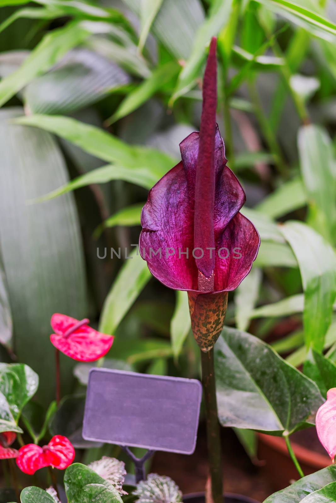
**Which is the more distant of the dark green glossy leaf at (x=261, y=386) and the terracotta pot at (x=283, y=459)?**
terracotta pot

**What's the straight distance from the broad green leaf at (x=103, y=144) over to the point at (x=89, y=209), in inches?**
8.4

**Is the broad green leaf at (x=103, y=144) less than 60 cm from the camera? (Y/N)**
N

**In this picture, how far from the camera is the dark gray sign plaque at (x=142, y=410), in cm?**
68.2

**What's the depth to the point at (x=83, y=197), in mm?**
1086

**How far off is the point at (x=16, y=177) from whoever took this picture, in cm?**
87.7

